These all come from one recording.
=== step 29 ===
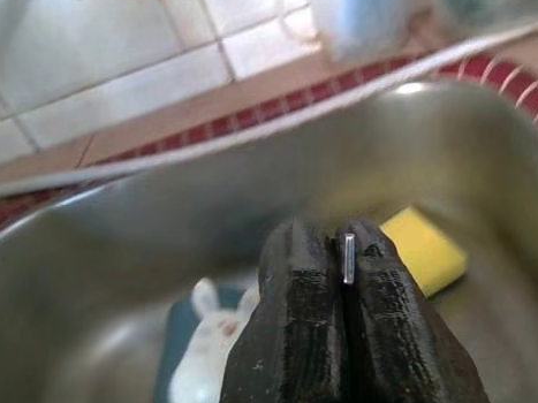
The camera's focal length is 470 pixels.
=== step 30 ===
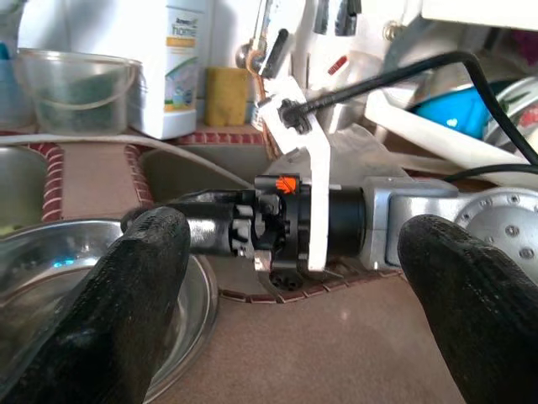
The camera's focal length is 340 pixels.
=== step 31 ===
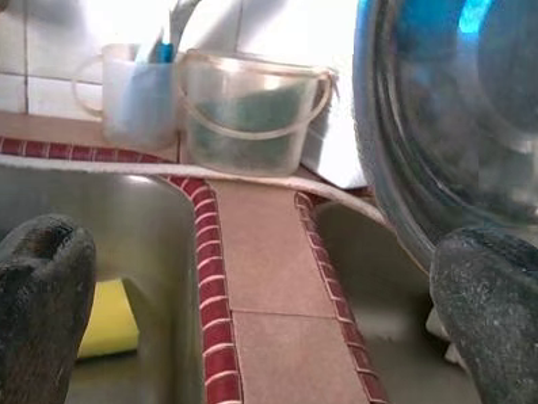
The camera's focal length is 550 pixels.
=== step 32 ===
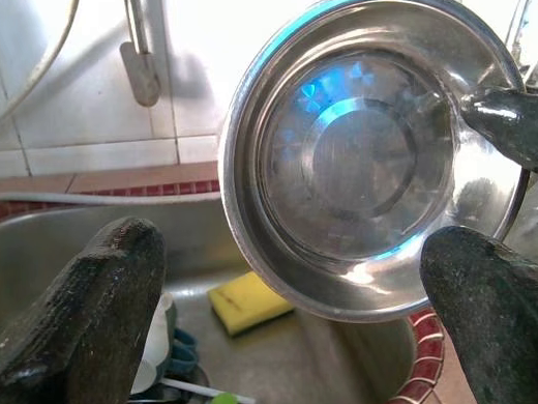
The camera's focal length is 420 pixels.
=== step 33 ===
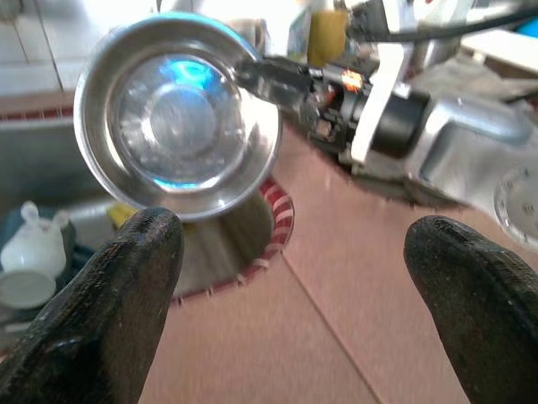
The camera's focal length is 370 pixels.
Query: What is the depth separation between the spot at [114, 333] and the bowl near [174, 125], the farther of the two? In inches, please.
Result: 8.8 in
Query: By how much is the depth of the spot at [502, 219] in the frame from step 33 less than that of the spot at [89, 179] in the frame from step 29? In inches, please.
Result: 5.8 in
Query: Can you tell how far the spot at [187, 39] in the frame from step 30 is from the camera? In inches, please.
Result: 16.9 in
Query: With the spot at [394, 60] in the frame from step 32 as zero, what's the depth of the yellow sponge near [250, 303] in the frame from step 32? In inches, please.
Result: 12.6 in
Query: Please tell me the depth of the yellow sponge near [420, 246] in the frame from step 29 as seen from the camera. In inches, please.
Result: 13.8 in
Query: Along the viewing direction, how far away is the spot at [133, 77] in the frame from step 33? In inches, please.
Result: 10.5 in
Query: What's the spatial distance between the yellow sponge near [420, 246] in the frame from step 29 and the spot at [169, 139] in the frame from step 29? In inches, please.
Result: 8.2 in
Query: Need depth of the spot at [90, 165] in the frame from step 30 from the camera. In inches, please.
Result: 14.5 in
